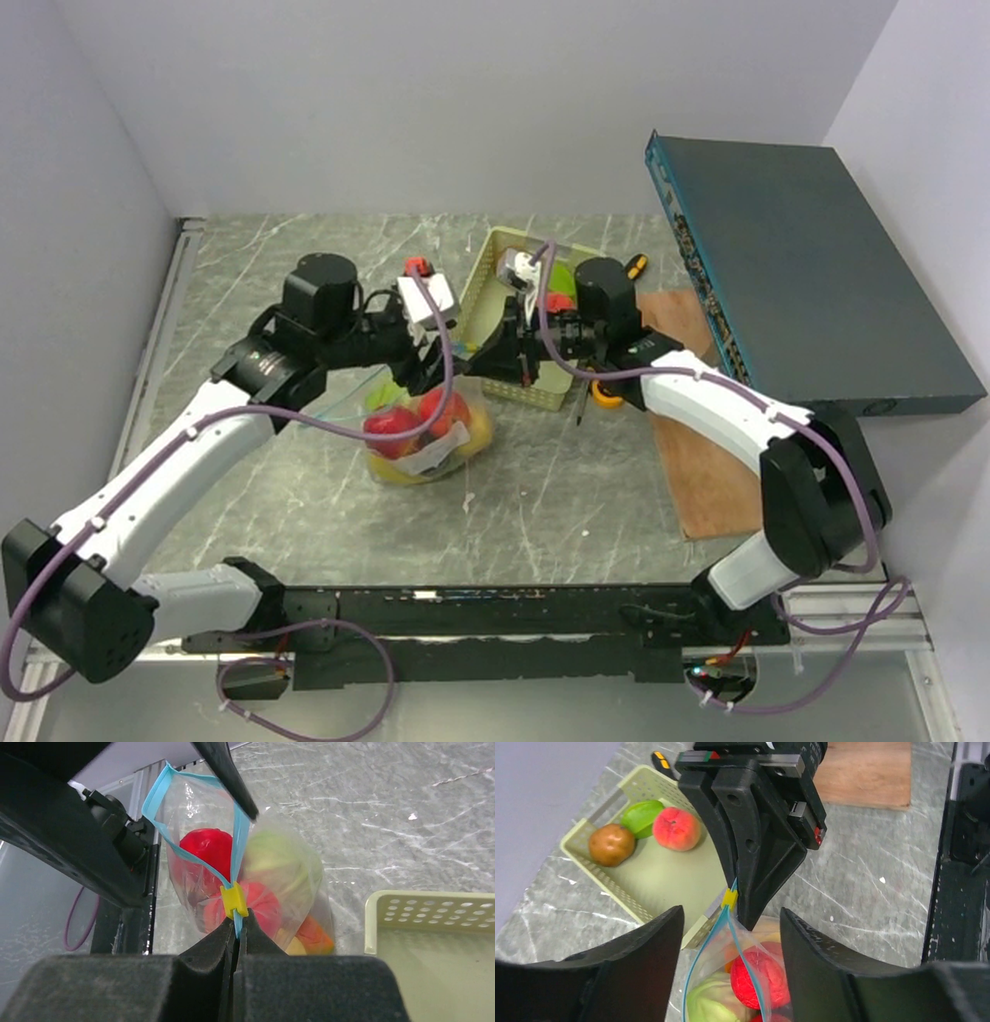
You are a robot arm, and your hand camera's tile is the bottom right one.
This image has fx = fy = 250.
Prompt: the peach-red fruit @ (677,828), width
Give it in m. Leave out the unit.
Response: 0.08

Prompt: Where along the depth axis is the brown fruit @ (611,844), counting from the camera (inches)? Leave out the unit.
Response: 17

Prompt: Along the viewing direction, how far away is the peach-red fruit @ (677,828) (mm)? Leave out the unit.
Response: 417

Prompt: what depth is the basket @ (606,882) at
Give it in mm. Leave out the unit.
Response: 408

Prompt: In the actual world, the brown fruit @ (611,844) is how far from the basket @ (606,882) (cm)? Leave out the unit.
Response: 7

